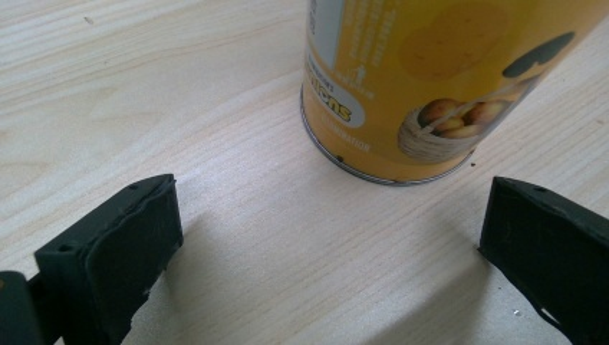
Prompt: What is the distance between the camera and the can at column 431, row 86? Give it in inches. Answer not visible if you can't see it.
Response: 2.7 in

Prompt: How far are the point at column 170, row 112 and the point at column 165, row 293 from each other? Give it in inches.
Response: 2.7 in

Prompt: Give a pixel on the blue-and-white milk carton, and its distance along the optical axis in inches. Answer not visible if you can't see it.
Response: not visible

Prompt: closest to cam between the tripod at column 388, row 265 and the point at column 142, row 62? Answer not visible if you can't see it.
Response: not visible

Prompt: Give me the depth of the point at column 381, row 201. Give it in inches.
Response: 4.3 in

